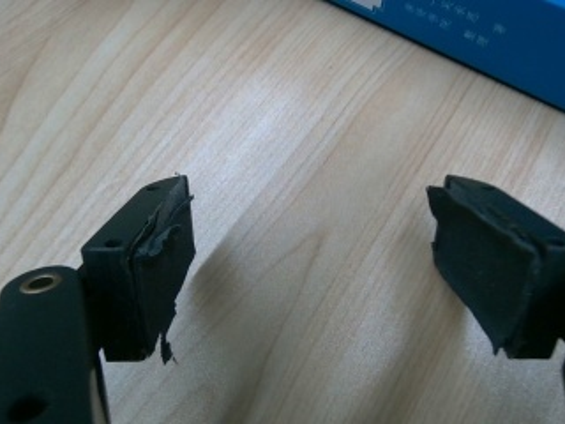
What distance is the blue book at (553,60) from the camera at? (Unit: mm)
107mm
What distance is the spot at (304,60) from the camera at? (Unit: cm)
13.5cm
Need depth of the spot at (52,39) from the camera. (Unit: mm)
151mm
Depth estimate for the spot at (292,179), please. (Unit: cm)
11.6cm
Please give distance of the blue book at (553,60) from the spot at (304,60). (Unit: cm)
7.6cm
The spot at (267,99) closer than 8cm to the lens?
no
